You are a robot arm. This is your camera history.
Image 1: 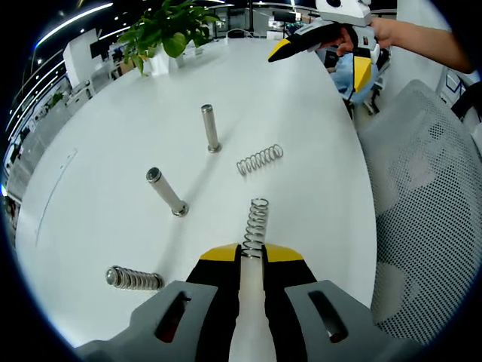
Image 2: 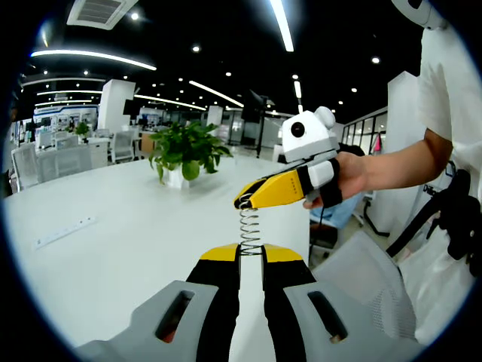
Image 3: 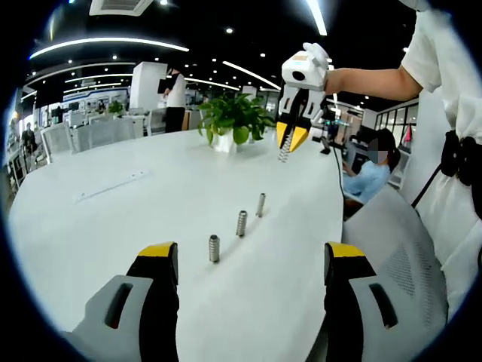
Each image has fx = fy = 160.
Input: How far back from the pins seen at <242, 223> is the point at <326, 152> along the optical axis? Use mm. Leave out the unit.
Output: 890
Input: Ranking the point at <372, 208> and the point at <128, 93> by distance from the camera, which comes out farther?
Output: point at <128, 93>
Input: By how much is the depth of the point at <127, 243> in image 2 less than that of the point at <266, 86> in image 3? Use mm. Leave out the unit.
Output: 5136
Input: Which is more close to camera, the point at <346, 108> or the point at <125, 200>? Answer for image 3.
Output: point at <125, 200>
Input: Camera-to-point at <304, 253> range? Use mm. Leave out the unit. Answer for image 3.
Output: 265
